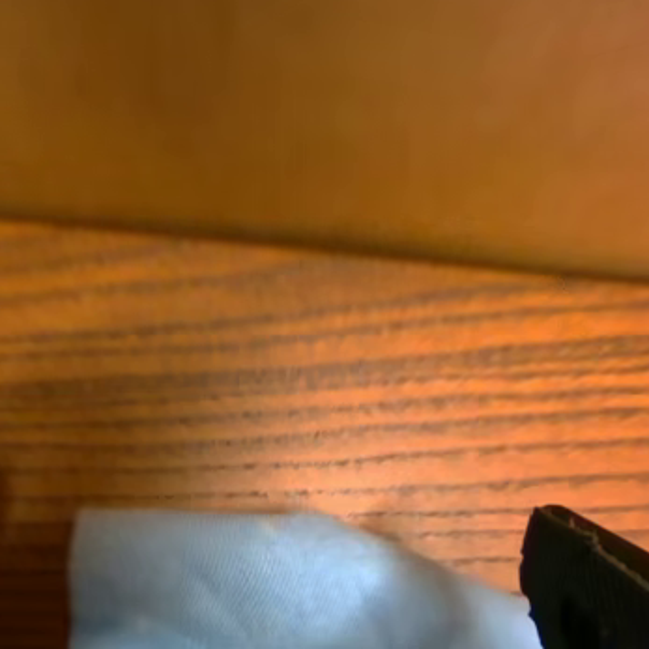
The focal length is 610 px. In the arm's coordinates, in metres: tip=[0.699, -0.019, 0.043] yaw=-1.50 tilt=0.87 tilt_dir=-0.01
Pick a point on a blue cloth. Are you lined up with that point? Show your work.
Blue cloth: pixel (187, 580)
Spot straight below the gripper: (218, 542)
Error right in the picture ≈ -0.007 m
Error up in the picture ≈ -0.008 m
Picture right, in the arm's axes = (cos(yaw), sin(yaw)) = (cos(-1.50), sin(-1.50)) = (0.071, -0.997)
Picture up, in the arm's axes = (-sin(yaw), cos(yaw)) = (0.997, 0.071)
Move = error right × picture right + error up × picture up = -0.007 × (0.071, -0.997) + (-0.008) × (0.997, 0.071) = (-0.008, 0.006) m
New position = tip + move = (0.699, -0.019) + (-0.008, 0.006) = (0.691, -0.013) m
Distance to move = √((-0.008)² + 0.006²) = 0.010 m
Lined up (within 0.02 m)? 0.010 < 0.02, so yes
